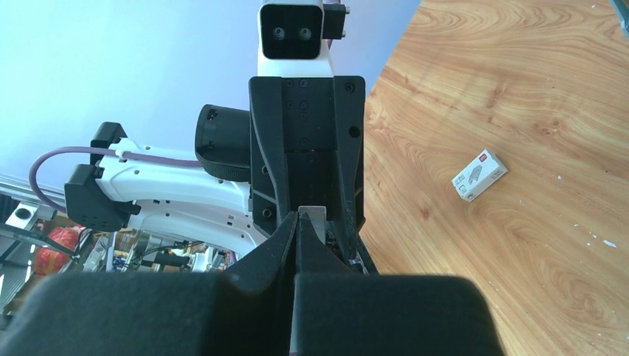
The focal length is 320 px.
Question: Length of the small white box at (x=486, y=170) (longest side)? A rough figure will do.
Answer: The span of the small white box at (x=486, y=170) along its longest direction is 6 cm.

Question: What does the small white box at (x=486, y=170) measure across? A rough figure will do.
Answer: From the image, the width of the small white box at (x=486, y=170) is estimated at 3 cm.

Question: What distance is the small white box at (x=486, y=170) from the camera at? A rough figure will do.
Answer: Looking through the camera, the small white box at (x=486, y=170) is about 35 cm away.

